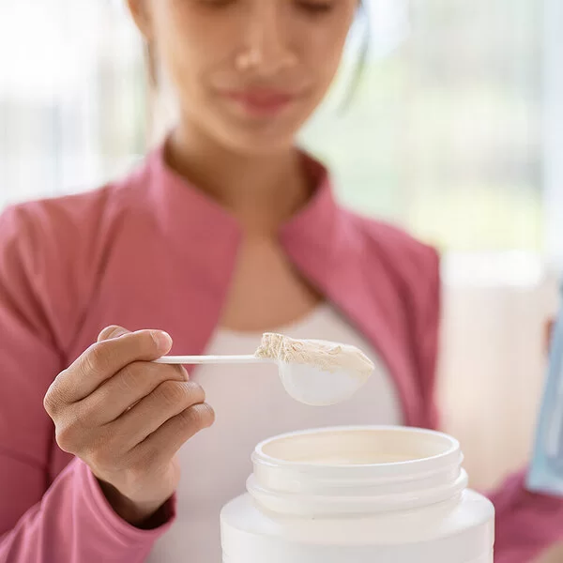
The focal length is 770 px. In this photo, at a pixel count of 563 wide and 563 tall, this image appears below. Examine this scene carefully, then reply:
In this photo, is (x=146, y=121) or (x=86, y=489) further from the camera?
(x=146, y=121)

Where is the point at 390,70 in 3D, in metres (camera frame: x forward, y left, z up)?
(2.18, -0.31, 0.59)

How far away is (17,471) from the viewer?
19.9 inches

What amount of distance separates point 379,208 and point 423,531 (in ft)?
6.30

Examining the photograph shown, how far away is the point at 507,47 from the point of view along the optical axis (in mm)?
2047

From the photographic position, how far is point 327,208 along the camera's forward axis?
700mm

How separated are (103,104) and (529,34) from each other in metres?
1.15

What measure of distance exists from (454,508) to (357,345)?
0.90 ft

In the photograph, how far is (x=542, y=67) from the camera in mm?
2049

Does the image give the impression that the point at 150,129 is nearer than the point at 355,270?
No

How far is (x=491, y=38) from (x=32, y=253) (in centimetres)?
176

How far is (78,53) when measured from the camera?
2.02m

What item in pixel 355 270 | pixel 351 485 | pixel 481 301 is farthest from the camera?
pixel 481 301

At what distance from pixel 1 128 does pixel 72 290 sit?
158cm

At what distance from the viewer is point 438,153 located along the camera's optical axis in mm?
2100

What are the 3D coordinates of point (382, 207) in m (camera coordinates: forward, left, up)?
(2.24, -0.29, 0.21)

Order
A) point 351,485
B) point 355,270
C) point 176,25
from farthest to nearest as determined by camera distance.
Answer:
point 355,270 → point 176,25 → point 351,485

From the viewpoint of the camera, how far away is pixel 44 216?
602 mm

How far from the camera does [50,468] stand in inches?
20.5

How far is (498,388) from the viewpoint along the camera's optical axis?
188cm

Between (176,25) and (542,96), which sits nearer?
(176,25)

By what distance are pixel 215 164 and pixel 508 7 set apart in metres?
1.62

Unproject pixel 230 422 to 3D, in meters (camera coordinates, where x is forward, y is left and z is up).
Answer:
(0.58, 0.04, -0.11)
